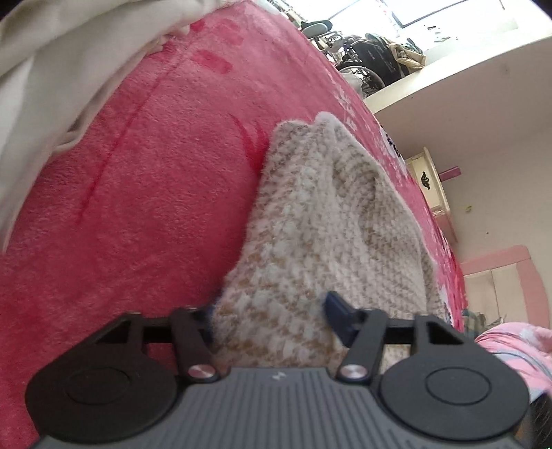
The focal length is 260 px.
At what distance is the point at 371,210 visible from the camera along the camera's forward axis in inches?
9.02

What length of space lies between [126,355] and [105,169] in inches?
4.17

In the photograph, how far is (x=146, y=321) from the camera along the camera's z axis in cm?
8.4

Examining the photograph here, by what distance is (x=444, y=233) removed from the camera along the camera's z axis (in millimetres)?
1401

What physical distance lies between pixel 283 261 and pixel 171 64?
0.189 metres

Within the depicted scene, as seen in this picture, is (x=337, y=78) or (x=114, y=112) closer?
(x=114, y=112)

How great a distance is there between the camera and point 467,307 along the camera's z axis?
1.140 m

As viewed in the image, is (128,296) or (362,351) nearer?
(362,351)

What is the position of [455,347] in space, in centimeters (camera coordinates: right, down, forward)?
(5.5, 3.4, 6.1)

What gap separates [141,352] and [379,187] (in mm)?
238

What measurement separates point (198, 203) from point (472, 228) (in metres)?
1.911

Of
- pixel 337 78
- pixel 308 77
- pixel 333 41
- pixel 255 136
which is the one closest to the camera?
pixel 255 136

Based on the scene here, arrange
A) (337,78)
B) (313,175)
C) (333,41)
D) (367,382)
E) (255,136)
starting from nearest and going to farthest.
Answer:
(367,382) → (313,175) → (255,136) → (337,78) → (333,41)

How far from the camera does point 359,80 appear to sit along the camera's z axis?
1568mm

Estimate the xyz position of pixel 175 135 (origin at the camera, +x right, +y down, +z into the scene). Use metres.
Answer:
(-0.072, -0.071, 0.163)

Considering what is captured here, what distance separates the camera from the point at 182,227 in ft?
0.500

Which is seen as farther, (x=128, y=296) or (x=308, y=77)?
(x=308, y=77)

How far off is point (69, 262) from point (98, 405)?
0.277 feet

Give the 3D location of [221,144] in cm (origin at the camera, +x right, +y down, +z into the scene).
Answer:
(-4.5, -7.3, 19.6)

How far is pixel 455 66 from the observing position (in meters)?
1.146

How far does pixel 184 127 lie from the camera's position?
171mm

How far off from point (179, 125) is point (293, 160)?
0.088m

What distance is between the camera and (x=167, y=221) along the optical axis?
145 millimetres
